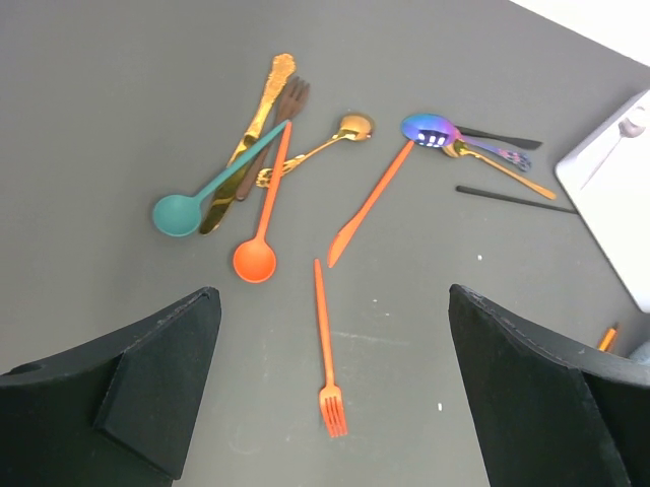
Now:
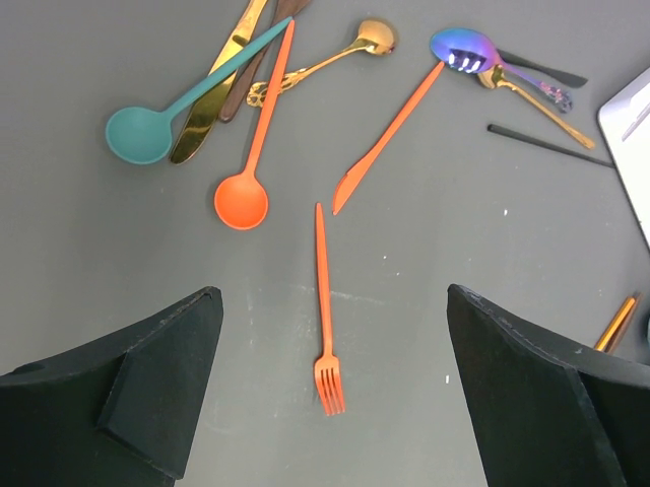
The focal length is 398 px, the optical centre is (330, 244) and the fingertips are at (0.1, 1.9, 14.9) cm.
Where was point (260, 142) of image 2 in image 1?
[268, 214]
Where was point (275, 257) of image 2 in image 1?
[283, 304]
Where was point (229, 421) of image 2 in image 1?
[249, 444]
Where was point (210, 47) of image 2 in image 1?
[227, 146]
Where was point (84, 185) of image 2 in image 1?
[136, 254]
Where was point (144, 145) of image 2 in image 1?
[181, 222]
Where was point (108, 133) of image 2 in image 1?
[154, 215]
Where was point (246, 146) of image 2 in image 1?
[257, 217]
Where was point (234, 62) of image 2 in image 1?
[246, 156]
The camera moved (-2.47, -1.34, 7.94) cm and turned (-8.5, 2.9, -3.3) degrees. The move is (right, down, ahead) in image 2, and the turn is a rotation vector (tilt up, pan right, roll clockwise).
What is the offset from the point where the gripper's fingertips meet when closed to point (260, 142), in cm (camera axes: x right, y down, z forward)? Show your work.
Match in image 1: (268, 214)
Lens distortion: small
Corrected for the turn = (268, 214) rotated by (8.5, -2.9, 3.3) degrees = (249, 149)
Disparity in x = 249 − 260 = -11 px
Pixels from centre = 249 − 330 = -81 px
Depth = (focal length × move right − pixels from centre × move ahead) ÷ disparity = (398 × (-2.47) − (-81) × 7.94) ÷ (-11) = (-983.06 − (-643.14)) ÷ (-11) = -339.92 ÷ (-11) = 30.9 cm
Right of the camera = (x − centre x) × depth ÷ focal length = (260 − 330) × 30.9 ÷ 398 = -5.4 cm
Down from the camera = (y − centre y) × depth ÷ focal length = (142 − 244) × 30.9 ÷ 398 = -7.9 cm
Offset = (right, down, depth) − fingertips = (-5.4, -7.9, 30.9) − (0.1, 1.9, 14.9) = (-5.5, -9.8, 16.0) cm
Would the fingertips close on that exact spot? no
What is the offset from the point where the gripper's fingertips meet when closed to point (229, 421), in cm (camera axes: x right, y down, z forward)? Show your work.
Match in image 1: (249, 444)
Lens distortion: small
Corrected for the turn = (249, 444) rotated by (8.5, -2.9, 3.3) degrees = (224, 371)
Disparity in y = 371 − 421 = -50 px
Pixels from centre = 371 − 244 = 127 px
Depth = (focal length × move down − pixels from centre × move ahead) ÷ disparity = (398 × (-1.34) − 127 × 7.94) ÷ (-50) = (-533.32 − 1008.38) ÷ (-50) = -1541.7 ÷ (-50) = 30.8 cm
Right of the camera ≈ -7.9 cm
Down from the camera ≈ 13.9 cm
Offset = (right, down, depth) − fingertips = (-7.9, 13.9, 30.8) − (0.1, 1.9, 14.9) = (-8.0, 12.0, 15.9) cm
Would the fingertips close on that exact spot? no
